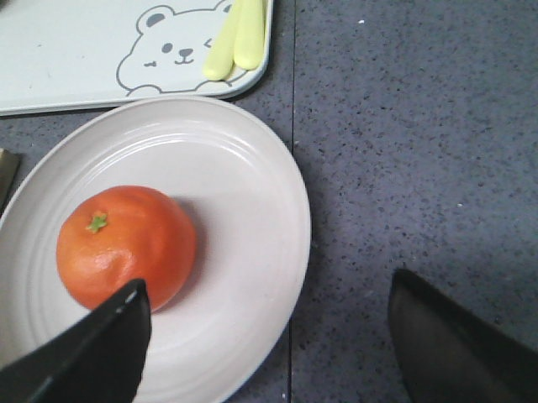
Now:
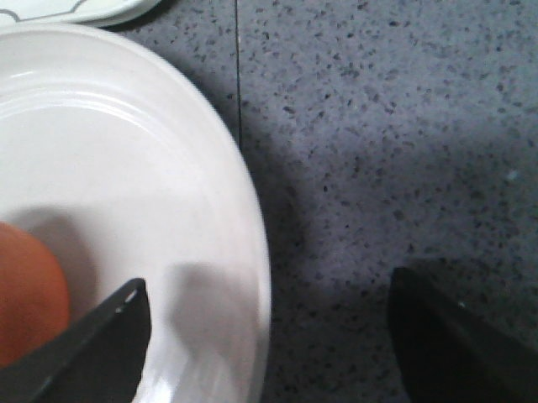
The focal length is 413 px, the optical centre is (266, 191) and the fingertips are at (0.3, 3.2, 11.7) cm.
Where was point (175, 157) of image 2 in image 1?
[255, 171]
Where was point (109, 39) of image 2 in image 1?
[229, 106]
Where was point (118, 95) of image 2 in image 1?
[225, 137]
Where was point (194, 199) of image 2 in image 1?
[266, 195]
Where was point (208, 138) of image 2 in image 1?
[279, 159]
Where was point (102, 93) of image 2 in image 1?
[215, 135]
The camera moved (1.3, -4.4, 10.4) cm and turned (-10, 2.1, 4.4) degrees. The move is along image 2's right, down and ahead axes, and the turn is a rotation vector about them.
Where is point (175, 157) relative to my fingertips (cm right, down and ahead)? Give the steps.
In image 1: (255, 171)
Lens distortion: small
Without the rotation = (255, 171) rotated by (10, -2.1, -4.4) degrees = (235, 99)
Disparity in x = 235 - 175 = 60 px
Pixels from centre = 235 - 266 = -31 px
Depth = (focal length · move right - pixels from centre · move ahead) / disparity = (413 · 1.3 - (-31) · 10.4) / 60 = (536.9 - (-322.4)) / 60 = 859.3 / 60 = 14.3 cm
Right of the camera = (x - centre x) · depth / focal length = (175 - 266) · 14.3 / 413 = -3.2 cm
Down from the camera = (y - centre y) · depth / focal length = (157 - 191) · 14.3 / 413 = -1.2 cm
Offset = (right, down, depth) - fingertips = (-3.2, -1.2, 14.3) - (0.3, 3.2, 11.7) = (-3.5, -4.4, 2.6) cm
Between the fingers? no
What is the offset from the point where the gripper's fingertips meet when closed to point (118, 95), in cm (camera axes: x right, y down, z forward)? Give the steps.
In image 1: (225, 137)
Lens distortion: small
Without the rotation = (225, 137) rotated by (10, -2.1, -4.4) degrees = (201, 65)
Disparity in x = 201 - 118 = 83 px
Pixels from centre = 201 - 266 = -65 px
Depth = (focal length · move right - pixels from centre · move ahead) / disparity = (413 · 1.3 - (-65) · 10.4) / 83 = (536.9 - (-676)) / 83 = 1212.9 / 83 = 14.6 cm
Right of the camera = (x - centre x) · depth / focal length = (118 - 266) · 14.6 / 413 = -5.2 cm
Down from the camera = (y - centre y) · depth / focal length = (95 - 191) · 14.6 / 413 = -3.4 cm
Offset = (right, down, depth) - fingertips = (-5.2, -3.4, 14.6) - (0.3, 3.2, 11.7) = (-5.5, -6.6, 2.9) cm
Between the fingers? no
